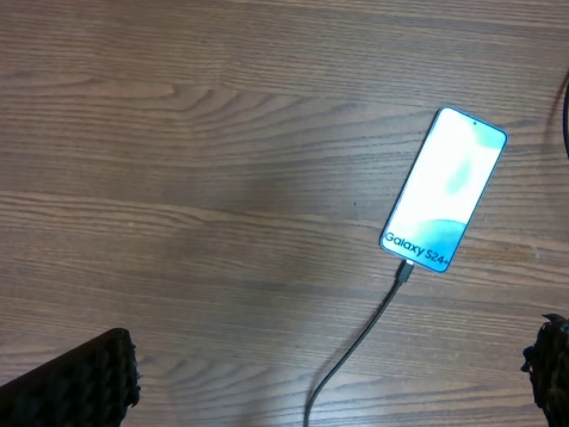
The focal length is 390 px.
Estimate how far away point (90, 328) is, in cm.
40.7
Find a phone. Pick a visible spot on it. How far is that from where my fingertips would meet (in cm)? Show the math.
Where the fingertips would meet: at (319, 350), depth ≈ 9.5 cm
Phone: at (461, 152), depth ≈ 38.9 cm
Forward = object depth − fingertip depth = 38.9 − 9.5 = 29.4 cm
Right of the fingertips ≈ 14.0 cm
Down from the fingertips ≈ -9.5 cm
Total distance = √(forward² + right² + down²) = √(29.4² + 14.0² + (-9.5)²) = 33.9 cm
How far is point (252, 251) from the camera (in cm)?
40.3
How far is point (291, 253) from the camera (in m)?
0.403
